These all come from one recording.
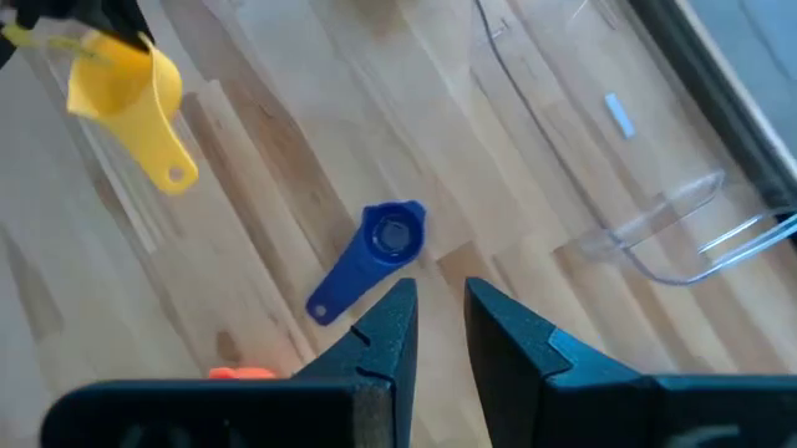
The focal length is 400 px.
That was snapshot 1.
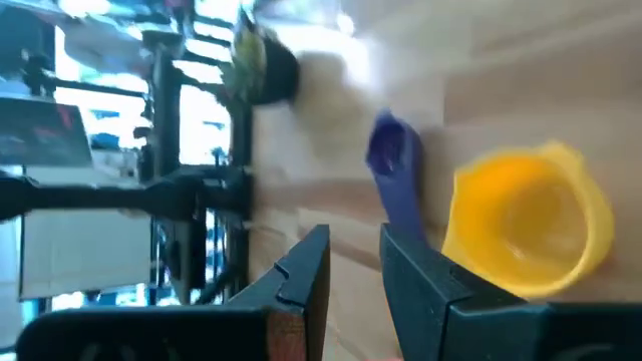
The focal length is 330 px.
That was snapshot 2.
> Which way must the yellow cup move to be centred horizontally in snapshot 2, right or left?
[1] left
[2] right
[1] left
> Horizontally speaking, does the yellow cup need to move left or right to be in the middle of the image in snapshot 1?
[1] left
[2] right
[2] right
